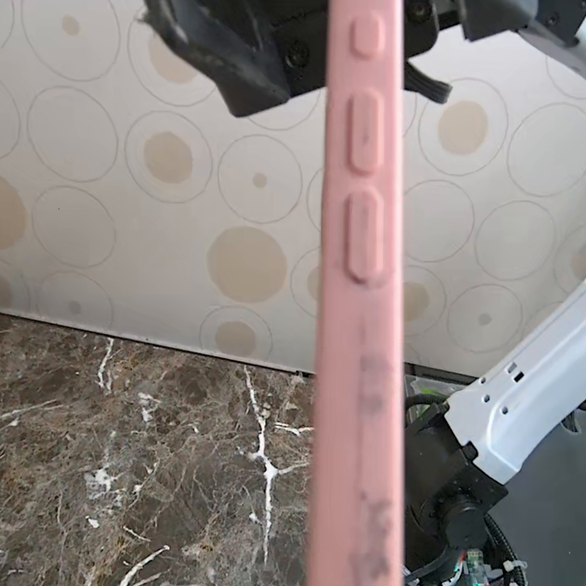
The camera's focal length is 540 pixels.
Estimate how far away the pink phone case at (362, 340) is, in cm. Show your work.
Actual size: about 1.0 cm
Edge pixels: (317, 339), (402, 341)
Size in pixels = sqrt((402 - 317)^2 + (341 - 339)^2) = 85 px
Depth = focal length * actual size / size in pixels = 540 * 1.0 / 85 = 6.4 cm
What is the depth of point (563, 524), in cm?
59.8
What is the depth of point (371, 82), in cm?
7.5
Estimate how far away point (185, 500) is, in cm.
51.3
